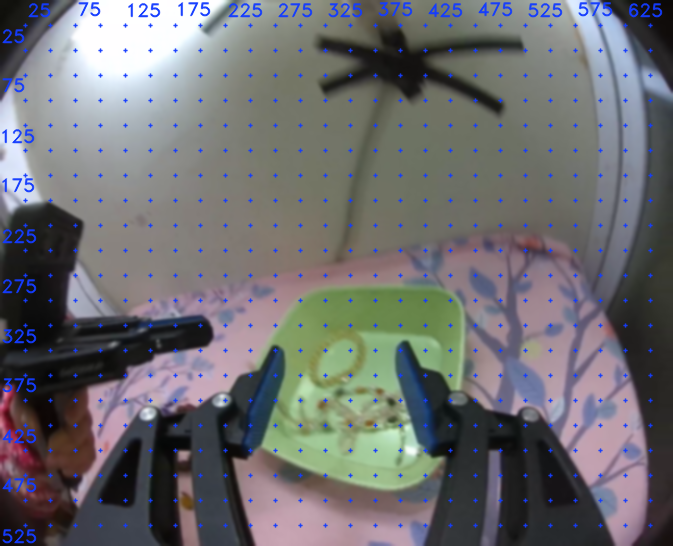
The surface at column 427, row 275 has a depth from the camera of 0.317 meters.
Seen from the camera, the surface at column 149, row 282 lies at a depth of 0.535 meters.
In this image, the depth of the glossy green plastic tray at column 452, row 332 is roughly 0.202 meters.
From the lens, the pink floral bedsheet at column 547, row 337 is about 0.189 meters away.
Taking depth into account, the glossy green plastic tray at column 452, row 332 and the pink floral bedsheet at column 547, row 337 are 0.109 meters apart.
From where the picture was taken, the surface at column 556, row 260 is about 0.246 meters away.
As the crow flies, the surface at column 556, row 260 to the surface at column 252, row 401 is 0.362 meters.
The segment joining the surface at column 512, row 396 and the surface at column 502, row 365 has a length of 0.033 meters.
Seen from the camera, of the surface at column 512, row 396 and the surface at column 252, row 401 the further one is the surface at column 512, row 396.
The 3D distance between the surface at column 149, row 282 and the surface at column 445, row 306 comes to 0.662 meters.
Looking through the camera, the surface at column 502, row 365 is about 0.192 meters away.
